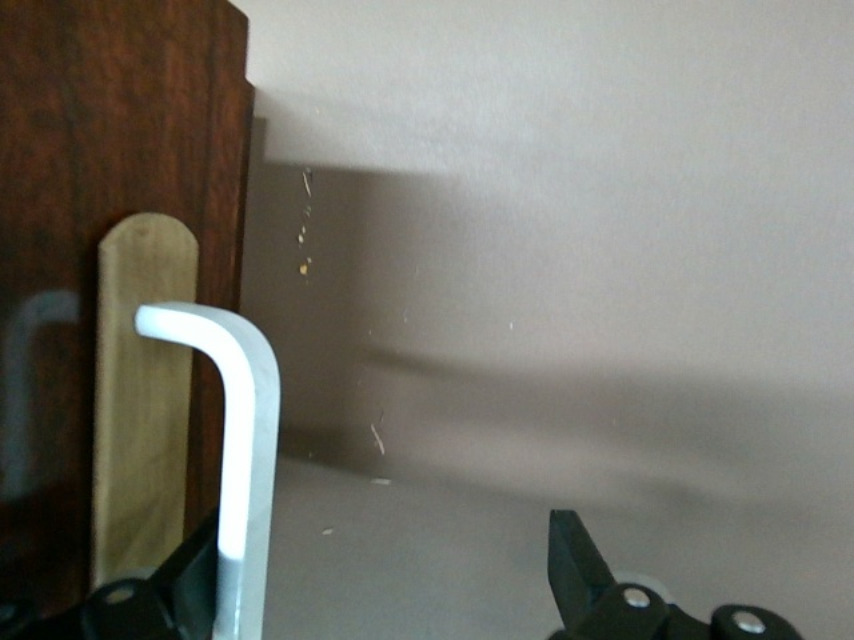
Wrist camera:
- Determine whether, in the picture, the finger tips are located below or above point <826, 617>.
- The finger tips appear above point <826, 617> in the picture.
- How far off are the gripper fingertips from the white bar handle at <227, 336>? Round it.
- 8 cm in a straight line.
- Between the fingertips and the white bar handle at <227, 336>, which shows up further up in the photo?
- The white bar handle at <227, 336> is further up in the photo.
